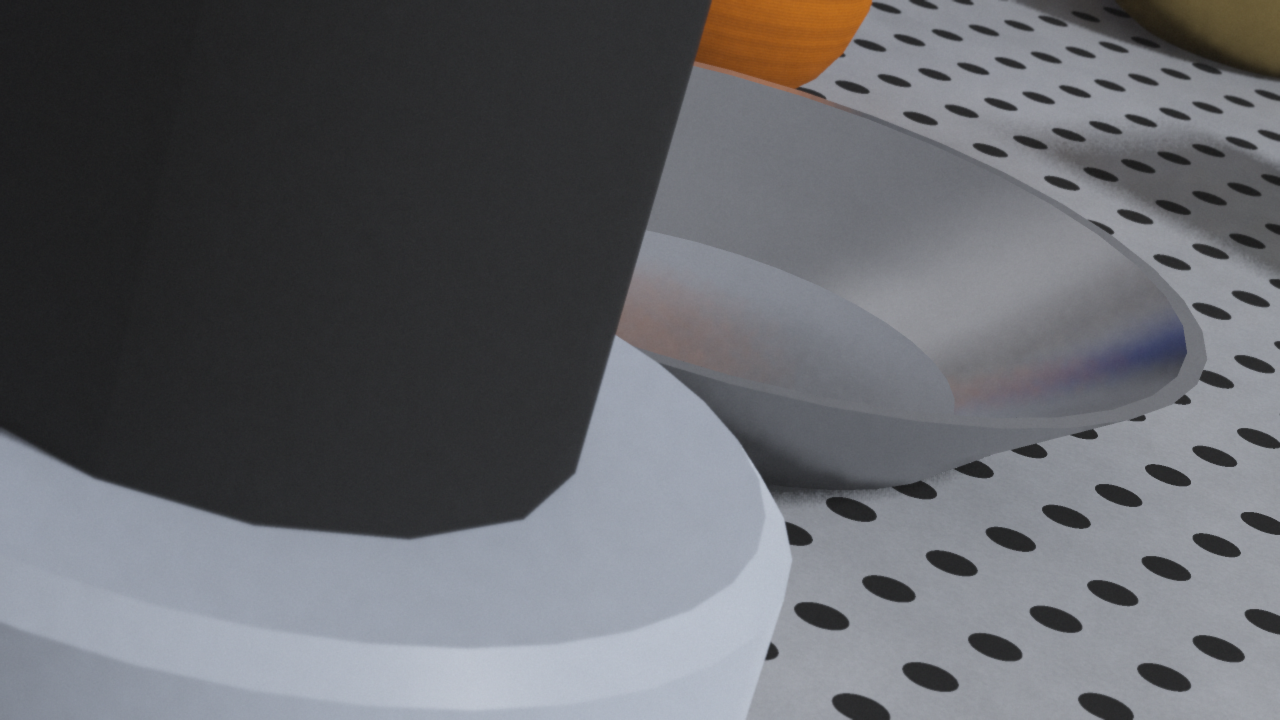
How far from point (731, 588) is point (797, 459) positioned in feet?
0.36

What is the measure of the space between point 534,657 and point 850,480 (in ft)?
0.49

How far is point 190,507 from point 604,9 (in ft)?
0.20

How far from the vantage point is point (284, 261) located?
0.945ft

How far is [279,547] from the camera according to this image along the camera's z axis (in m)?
0.29

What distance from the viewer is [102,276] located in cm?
29.2

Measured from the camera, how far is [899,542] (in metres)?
0.43

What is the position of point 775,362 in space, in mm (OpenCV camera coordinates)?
(20, 0, 466)

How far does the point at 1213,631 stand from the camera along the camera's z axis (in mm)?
428

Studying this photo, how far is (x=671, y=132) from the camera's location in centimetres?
31.5

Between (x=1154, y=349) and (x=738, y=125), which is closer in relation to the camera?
(x=1154, y=349)

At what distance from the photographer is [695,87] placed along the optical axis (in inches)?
20.65

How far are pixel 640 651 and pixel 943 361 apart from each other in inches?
7.64

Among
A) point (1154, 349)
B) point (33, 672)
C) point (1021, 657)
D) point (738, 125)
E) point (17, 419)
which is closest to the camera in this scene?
point (33, 672)

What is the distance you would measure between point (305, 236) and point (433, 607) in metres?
0.04

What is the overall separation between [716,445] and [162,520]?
0.07 meters

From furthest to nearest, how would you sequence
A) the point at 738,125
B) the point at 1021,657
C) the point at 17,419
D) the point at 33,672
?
the point at 738,125, the point at 1021,657, the point at 17,419, the point at 33,672

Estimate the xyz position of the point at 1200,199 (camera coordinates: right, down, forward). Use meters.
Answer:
(0.111, -0.032, 0.629)

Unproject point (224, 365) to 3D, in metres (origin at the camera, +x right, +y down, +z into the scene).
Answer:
(-0.038, 0.001, 0.292)

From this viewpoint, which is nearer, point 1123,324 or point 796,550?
point 796,550

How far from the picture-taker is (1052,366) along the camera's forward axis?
0.47 metres

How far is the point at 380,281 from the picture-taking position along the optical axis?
11.44 inches
